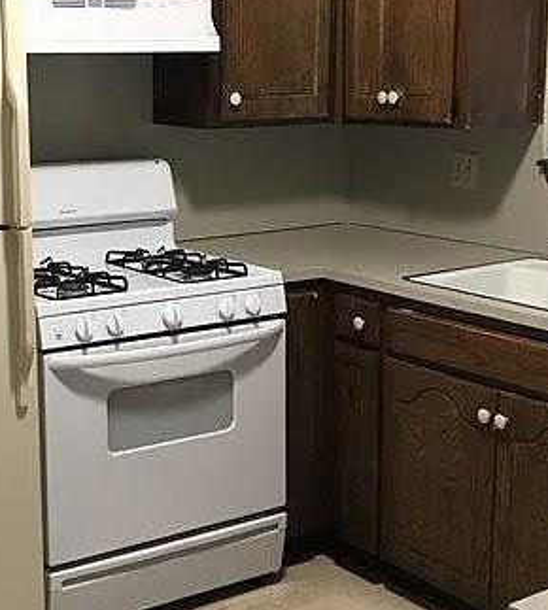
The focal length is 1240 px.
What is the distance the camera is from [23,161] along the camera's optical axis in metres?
2.72

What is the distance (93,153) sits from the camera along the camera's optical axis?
362 centimetres

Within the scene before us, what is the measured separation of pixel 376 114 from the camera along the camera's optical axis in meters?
3.68

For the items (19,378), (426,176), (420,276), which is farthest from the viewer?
(426,176)

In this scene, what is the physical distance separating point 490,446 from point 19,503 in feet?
3.81

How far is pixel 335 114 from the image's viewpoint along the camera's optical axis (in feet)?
12.3

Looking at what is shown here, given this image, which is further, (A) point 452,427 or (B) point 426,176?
(B) point 426,176

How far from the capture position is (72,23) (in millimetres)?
3162

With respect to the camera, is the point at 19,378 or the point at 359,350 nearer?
the point at 19,378

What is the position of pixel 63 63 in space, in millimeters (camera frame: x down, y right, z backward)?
(-697, -606, -3526)

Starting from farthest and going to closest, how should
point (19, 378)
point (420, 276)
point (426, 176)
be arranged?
point (426, 176), point (420, 276), point (19, 378)

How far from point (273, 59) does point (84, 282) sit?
95cm

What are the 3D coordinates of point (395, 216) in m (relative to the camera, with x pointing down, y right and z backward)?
(-0.29, 0.40, -4.12)

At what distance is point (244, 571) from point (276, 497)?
219 millimetres

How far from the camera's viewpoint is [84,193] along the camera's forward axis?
3.47m

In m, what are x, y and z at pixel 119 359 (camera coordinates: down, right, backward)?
(0.13, -0.38, -3.00)

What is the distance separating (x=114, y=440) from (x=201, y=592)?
536 mm

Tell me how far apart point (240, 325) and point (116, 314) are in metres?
0.39

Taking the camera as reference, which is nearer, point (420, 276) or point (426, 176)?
point (420, 276)

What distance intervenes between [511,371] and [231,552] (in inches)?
36.0

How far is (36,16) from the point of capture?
3.10 metres

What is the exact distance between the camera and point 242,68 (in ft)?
11.6

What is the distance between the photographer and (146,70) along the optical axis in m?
3.70
